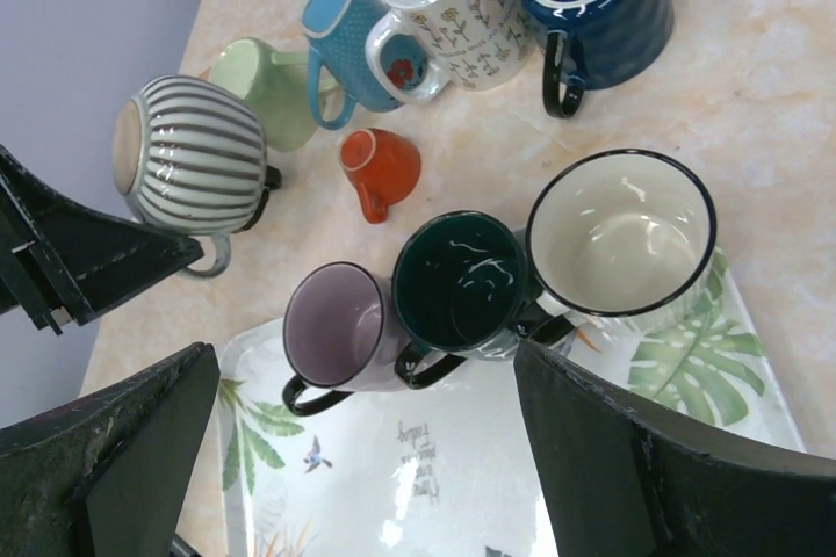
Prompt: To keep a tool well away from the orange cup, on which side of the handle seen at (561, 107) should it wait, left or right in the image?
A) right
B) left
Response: A

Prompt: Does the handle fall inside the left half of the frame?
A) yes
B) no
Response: B

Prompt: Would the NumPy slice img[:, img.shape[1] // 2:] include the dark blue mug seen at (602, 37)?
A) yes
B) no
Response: A

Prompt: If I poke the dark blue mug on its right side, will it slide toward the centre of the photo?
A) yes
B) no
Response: A

